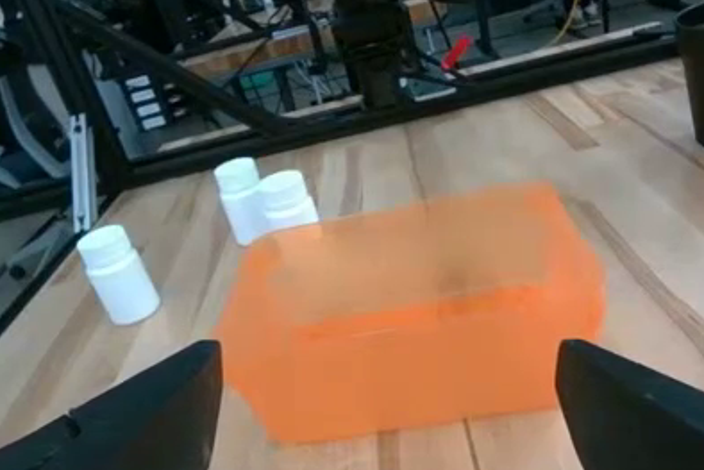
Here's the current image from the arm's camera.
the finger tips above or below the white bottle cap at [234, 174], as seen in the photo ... below
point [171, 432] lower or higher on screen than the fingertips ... lower
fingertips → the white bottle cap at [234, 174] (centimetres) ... 41.5
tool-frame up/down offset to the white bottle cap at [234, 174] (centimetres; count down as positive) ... 3.8
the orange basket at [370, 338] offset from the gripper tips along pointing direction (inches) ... 5.2
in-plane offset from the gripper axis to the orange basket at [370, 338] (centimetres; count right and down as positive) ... (-0.1, 6.0)
